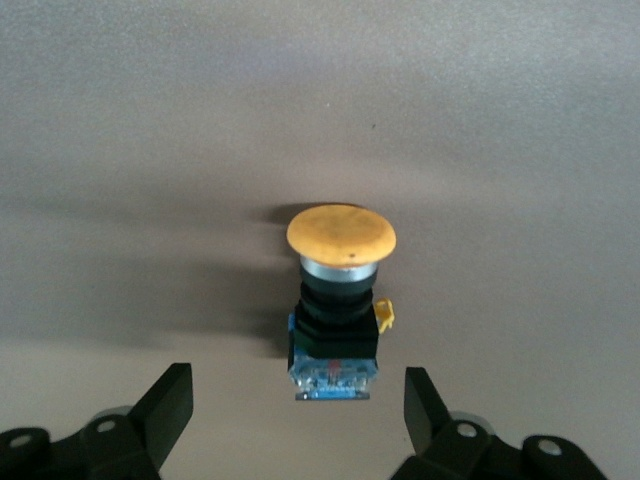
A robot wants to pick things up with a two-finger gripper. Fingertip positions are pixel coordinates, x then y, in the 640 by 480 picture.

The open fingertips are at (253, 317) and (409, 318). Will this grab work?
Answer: No

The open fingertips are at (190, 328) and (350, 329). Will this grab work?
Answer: No

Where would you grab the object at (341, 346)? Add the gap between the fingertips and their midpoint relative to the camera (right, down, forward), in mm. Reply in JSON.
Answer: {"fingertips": [[276, 263], [389, 272]], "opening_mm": 46, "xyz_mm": [4, 10, 156]}

